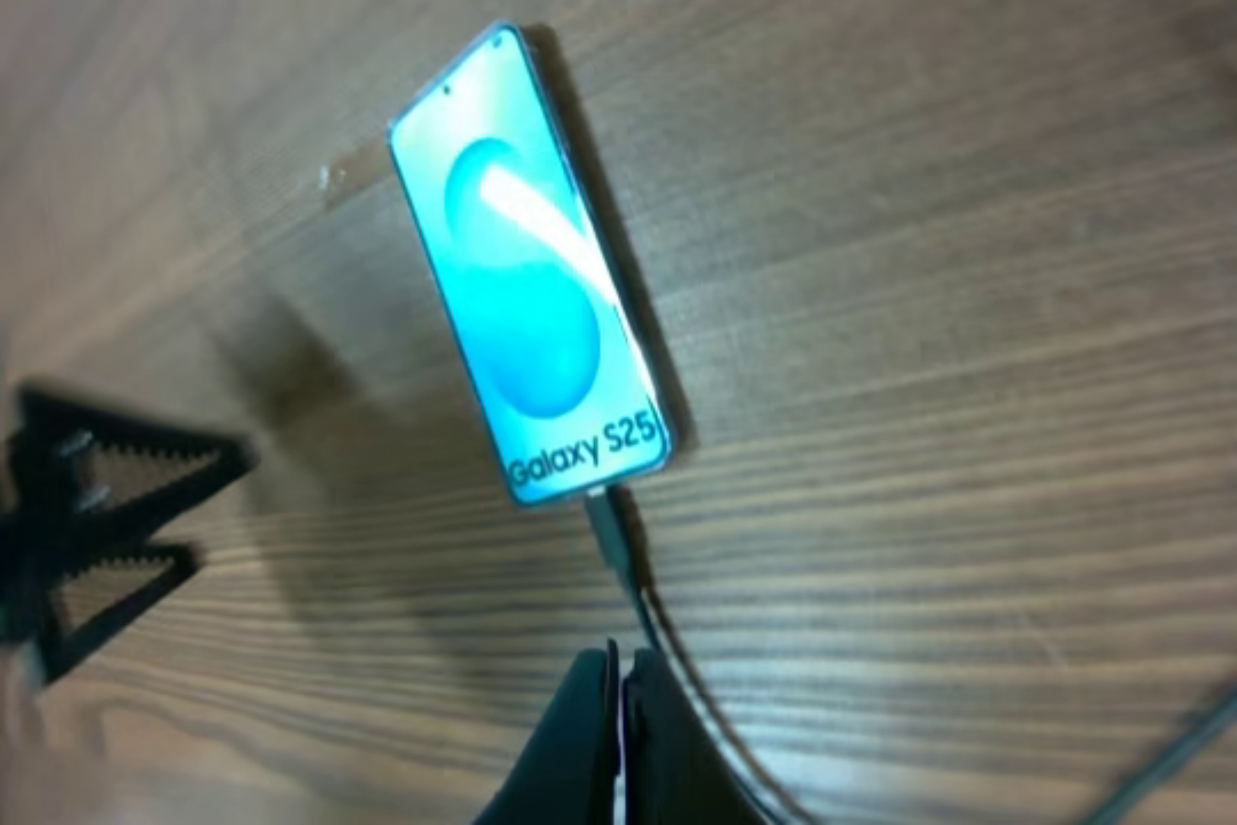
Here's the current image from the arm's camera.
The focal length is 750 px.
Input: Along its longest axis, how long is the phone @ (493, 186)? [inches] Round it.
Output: Approximately 6 inches.
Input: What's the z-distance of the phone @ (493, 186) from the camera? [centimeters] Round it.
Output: Approximately 24 centimeters.
